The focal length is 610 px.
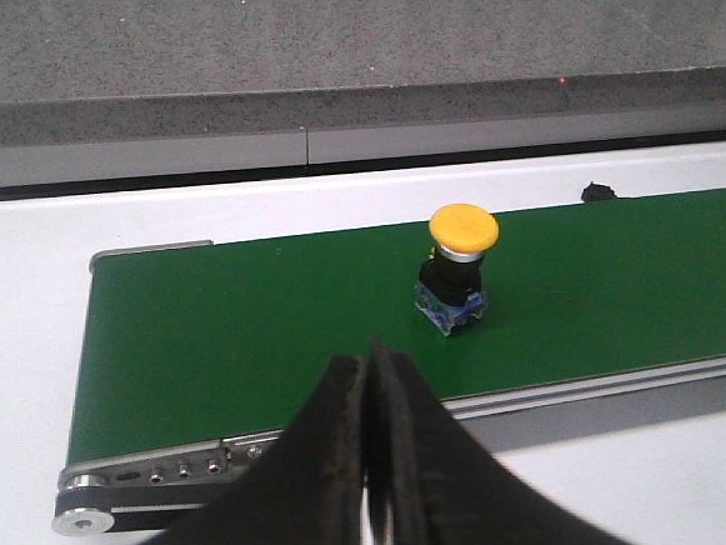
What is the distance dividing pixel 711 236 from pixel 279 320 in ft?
1.03

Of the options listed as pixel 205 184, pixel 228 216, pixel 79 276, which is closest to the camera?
pixel 79 276

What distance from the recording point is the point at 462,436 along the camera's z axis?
8.4cm

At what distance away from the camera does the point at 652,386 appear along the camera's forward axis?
0.37 meters

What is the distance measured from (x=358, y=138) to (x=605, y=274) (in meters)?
0.27

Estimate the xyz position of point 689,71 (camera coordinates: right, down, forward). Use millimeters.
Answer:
(316, -194, 592)

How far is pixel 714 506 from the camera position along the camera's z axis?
1.231ft

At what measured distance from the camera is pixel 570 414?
418mm

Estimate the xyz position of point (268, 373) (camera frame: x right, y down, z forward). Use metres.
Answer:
(-0.054, 0.057, 0.350)

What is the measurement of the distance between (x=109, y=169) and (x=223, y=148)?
0.335 ft

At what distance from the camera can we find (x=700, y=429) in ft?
1.36

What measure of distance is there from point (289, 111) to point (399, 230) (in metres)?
0.17

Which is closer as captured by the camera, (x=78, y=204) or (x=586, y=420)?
(x=586, y=420)

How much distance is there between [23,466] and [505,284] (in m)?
0.32

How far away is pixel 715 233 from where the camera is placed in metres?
0.45

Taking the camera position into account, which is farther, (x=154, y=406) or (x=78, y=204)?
(x=78, y=204)

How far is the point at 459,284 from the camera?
0.35 metres

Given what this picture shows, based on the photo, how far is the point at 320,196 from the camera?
56.9cm

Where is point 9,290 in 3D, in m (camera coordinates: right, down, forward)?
(-0.269, 0.014, 0.472)

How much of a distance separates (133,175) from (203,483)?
0.34m

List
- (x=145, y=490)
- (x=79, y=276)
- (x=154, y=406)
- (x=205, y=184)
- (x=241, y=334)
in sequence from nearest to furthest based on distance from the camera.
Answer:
1. (x=145, y=490)
2. (x=154, y=406)
3. (x=241, y=334)
4. (x=79, y=276)
5. (x=205, y=184)

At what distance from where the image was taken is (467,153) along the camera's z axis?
2.037 feet

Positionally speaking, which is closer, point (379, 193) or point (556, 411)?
point (556, 411)
